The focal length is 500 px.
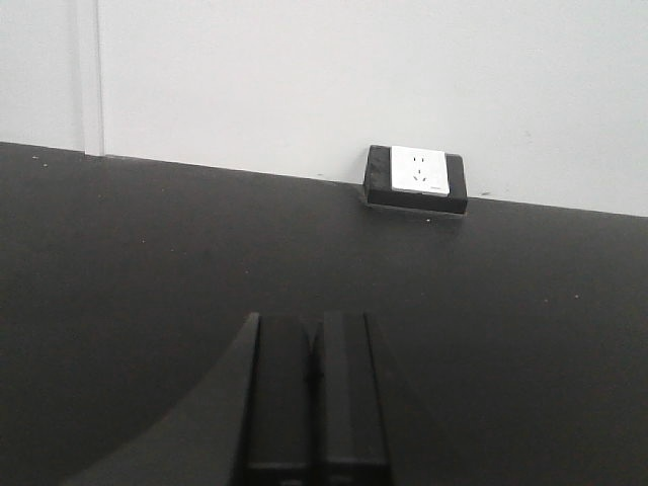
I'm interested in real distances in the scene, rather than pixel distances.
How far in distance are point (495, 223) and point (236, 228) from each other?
0.38 m

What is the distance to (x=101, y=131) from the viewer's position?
0.80 meters

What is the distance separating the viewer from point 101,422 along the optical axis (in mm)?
316

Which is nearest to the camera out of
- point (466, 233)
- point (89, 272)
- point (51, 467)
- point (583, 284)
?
point (51, 467)

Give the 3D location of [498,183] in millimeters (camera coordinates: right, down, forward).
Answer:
(310, -61, 828)

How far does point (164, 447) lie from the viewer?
2.78 inches

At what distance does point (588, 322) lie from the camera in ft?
1.65

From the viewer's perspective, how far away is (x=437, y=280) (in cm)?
54.6

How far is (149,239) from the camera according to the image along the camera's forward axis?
21.90 inches

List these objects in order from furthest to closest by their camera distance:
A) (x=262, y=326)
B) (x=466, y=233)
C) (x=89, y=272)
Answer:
(x=466, y=233) > (x=89, y=272) > (x=262, y=326)

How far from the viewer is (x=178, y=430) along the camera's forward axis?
0.247ft

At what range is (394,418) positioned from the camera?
0.271 ft

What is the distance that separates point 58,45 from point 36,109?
4.31 inches

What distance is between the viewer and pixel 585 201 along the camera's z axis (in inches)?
33.01

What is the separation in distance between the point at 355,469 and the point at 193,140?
77.7 cm

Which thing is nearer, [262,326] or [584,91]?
[262,326]

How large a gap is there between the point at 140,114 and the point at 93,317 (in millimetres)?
460

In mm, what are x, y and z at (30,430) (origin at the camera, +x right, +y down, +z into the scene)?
(-168, 126, 304)

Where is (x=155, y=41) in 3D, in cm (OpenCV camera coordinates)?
(-22.9, -26.7, 74.8)

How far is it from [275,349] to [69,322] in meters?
0.36

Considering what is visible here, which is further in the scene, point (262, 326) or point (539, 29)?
point (539, 29)

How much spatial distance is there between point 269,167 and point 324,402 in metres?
0.75

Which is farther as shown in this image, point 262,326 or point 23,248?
point 23,248
